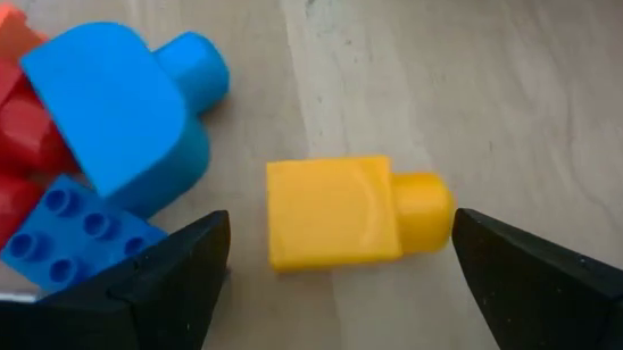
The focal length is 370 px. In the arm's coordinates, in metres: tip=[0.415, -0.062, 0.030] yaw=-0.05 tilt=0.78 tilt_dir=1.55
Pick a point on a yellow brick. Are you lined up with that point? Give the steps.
Yellow brick: pixel (351, 210)
Spot straight below the gripper: (340, 224)
Offset right in the image ~ 0.004 m
Offset up in the image ~ 0.003 m
Image right, in the arm's axes = (cos(yaw), sin(yaw)) = (cos(-0.05), sin(-0.05)) = (0.999, -0.050)
Image up, in the arm's axes = (-sin(yaw), cos(yaw)) = (0.050, 0.999)
Move = offset right * image right + offset up * image up = 0.004 * (0.999, -0.050) + 0.003 * (0.050, 0.999) = (0.004, 0.003) m
Goal = tip + move = (0.415, -0.062) + (0.004, 0.003) = (0.419, -0.059) m
Distance to move = sqrt(0.004**2 + 0.003**2) = 0.005 m
Lined up (within 0.02 m)? 0.005 < 0.02, so yes
